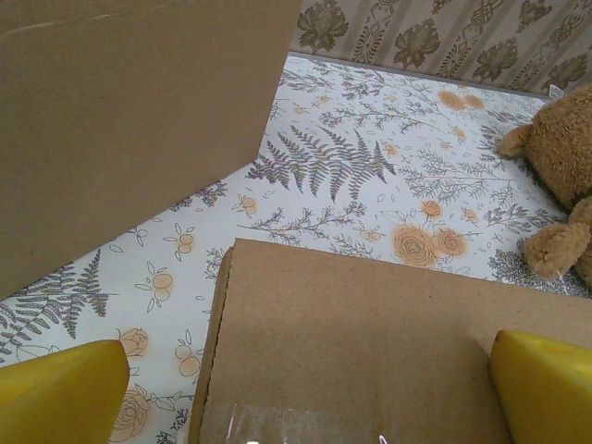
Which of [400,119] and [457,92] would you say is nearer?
[400,119]

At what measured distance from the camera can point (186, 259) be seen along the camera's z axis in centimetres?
26.4

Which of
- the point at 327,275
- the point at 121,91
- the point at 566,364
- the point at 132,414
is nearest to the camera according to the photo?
the point at 566,364

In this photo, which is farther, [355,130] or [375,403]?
[355,130]

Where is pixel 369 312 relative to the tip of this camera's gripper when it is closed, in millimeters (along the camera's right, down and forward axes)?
(17, -11, 1)

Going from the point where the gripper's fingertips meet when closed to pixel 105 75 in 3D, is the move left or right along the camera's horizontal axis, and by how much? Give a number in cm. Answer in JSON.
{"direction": "left", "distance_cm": 8.7}

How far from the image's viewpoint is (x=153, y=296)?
0.24m

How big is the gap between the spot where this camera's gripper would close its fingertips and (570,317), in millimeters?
85

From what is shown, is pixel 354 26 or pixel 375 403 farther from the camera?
pixel 354 26

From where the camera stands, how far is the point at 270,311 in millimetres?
85

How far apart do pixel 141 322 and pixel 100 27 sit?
6.72 inches

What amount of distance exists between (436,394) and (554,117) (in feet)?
1.38

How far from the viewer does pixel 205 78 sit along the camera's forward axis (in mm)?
205

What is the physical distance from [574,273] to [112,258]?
1.395ft

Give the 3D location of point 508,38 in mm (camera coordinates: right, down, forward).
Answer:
(303, -267, 516)

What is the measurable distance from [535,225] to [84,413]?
43.6 cm

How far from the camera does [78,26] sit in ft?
0.44

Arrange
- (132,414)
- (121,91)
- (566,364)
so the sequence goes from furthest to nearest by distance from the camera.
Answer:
(132,414) → (121,91) → (566,364)

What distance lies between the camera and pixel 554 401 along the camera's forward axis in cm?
7.0

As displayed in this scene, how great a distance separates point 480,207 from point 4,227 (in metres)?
0.40

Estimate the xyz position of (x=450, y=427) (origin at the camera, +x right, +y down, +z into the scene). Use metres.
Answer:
(0.035, 0.048, 0.083)

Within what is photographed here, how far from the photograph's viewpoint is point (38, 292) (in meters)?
0.23

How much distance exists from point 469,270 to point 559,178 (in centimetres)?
16.9

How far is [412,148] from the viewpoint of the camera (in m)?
0.41

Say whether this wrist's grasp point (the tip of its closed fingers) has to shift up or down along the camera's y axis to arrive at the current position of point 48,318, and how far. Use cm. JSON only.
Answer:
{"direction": "down", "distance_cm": 2.5}

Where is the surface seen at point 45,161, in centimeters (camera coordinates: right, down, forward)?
(-11.8, -2.9, 16.6)

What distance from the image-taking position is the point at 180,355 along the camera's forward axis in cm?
22.7
